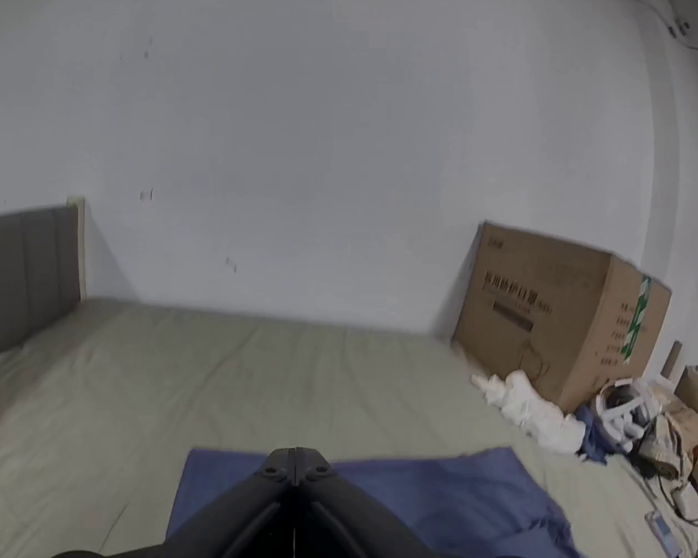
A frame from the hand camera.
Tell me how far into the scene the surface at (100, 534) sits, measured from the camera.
20.9 centimetres
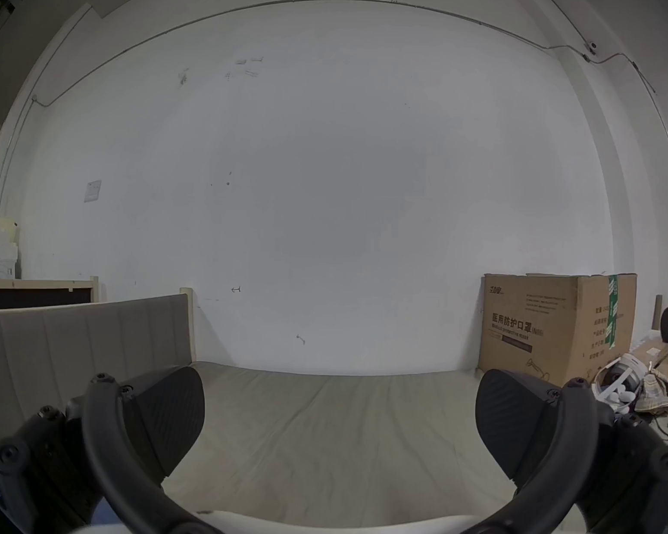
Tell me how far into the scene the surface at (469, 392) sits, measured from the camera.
83.3 centimetres
